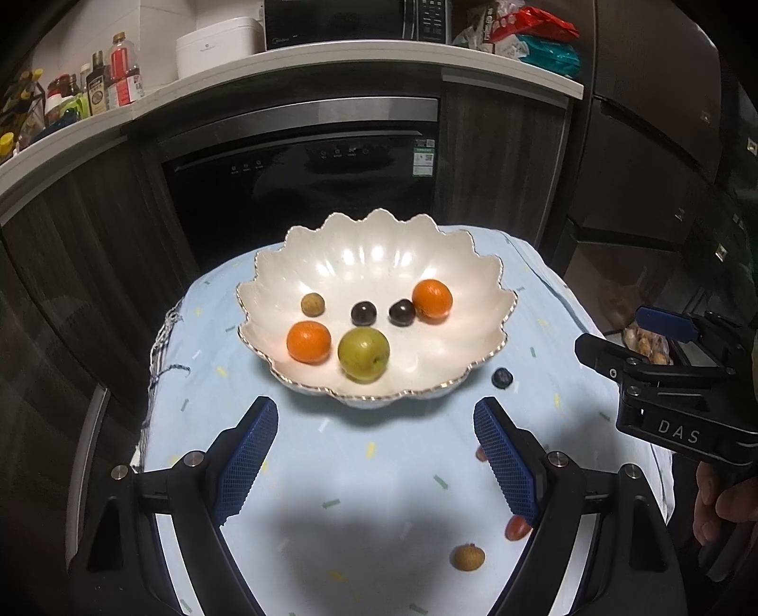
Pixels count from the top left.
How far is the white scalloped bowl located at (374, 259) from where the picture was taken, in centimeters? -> 38.9 centimeters
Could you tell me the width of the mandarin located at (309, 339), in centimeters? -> 4.3 centimeters
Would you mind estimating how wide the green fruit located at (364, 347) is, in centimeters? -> 4.6 centimeters
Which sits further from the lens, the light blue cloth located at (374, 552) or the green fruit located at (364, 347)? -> The green fruit
